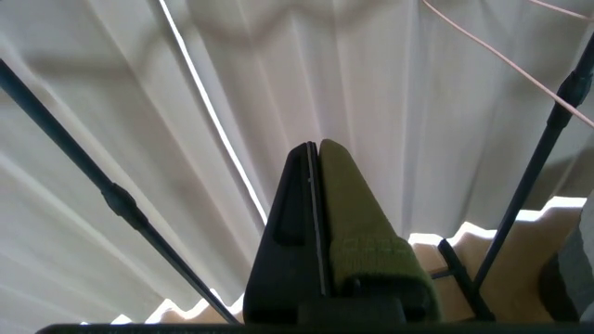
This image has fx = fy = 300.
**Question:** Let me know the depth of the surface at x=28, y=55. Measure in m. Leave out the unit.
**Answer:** 0.435

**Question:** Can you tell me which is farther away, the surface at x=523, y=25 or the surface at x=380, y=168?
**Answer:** surface at x=380, y=168

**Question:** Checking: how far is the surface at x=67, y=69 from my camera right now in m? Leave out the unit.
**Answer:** 0.471

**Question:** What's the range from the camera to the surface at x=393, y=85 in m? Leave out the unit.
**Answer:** 0.602

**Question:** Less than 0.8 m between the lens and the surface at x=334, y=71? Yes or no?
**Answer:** yes

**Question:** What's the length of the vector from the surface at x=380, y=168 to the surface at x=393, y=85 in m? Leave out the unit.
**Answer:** 0.244

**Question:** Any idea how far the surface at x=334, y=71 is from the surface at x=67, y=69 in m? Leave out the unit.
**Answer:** 0.454

